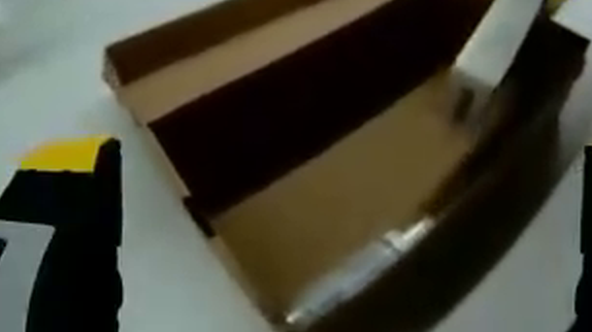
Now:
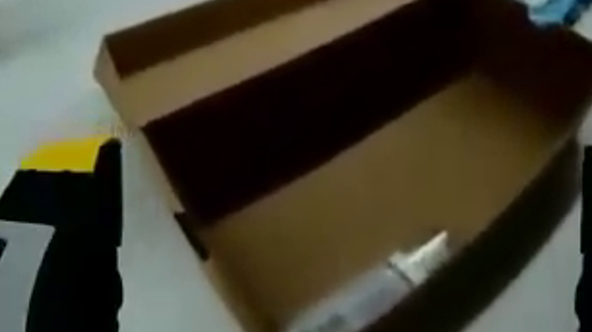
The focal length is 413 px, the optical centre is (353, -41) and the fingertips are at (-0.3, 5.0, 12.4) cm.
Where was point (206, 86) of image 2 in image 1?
[206, 85]
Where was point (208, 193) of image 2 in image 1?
[213, 182]
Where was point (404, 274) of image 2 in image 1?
[397, 249]
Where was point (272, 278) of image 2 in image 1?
[277, 257]
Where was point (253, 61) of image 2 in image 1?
[248, 59]
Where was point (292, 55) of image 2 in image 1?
[283, 51]
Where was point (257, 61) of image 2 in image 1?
[251, 59]
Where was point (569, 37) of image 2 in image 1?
[547, 26]
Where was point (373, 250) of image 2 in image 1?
[369, 228]
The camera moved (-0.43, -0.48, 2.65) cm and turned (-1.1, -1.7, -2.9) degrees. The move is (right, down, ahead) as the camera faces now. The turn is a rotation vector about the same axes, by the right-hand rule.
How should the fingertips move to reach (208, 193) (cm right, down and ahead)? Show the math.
Match in image 1: (213, 182)
Lens distortion: too large to triangulate
Depth ≈ 23.7 cm
Right of the camera ≈ -9.9 cm
Down from the camera ≈ 16.0 cm
From the fingertips = (right, down, depth) − fingertips = (-9.9, 16.0, 23.7) − (-0.3, 5.0, 12.4) = (-9.6, 11.0, 11.3) cm
Would closing now pinch that exact spot? no
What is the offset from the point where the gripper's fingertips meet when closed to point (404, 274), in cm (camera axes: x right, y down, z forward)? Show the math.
Match in image 1: (397, 249)
Lens distortion: too large to triangulate
Depth ≈ 17.9 cm
Right of the camera ≈ 2.8 cm
Down from the camera ≈ 17.6 cm
From the fingertips = (right, down, depth) − fingertips = (2.8, 17.6, 17.9) − (-0.3, 5.0, 12.4) = (3.1, 12.6, 5.5) cm
Would closing now pinch that exact spot? no
